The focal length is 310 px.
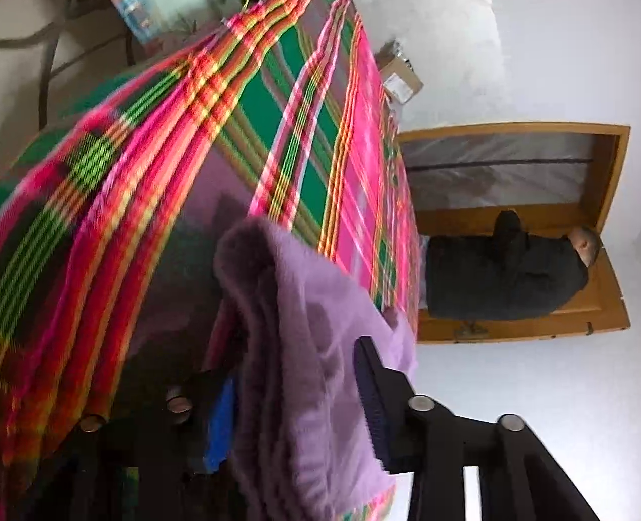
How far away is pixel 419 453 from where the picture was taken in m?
0.064

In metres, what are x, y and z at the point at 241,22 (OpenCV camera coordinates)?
(-0.042, -0.133, 0.132)

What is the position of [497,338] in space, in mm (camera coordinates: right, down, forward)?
(943, 405, 1418)

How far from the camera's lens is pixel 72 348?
0.202 ft

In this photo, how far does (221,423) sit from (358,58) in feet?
1.612

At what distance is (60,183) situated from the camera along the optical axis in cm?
6.1

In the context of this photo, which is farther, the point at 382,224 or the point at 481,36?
the point at 481,36

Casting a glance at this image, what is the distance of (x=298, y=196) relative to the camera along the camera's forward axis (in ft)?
0.628

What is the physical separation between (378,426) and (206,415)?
0.155ft

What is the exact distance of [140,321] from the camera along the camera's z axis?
0.280 feet

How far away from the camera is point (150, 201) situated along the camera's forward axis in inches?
3.59

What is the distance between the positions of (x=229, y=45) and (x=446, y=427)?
0.179 metres

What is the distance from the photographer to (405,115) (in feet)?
4.560

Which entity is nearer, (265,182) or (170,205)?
(170,205)

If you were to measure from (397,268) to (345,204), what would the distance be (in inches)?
10.46

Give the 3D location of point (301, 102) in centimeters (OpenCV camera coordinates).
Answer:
(-1.3, -11.3, 20.2)

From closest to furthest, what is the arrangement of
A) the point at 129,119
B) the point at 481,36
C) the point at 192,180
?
the point at 129,119 < the point at 192,180 < the point at 481,36

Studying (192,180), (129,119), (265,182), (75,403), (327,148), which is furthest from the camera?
(327,148)

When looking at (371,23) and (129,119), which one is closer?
(129,119)

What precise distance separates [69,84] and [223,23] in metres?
0.687

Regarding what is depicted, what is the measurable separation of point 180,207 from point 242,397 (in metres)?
0.071

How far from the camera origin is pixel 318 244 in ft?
0.713

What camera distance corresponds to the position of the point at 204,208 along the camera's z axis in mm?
116
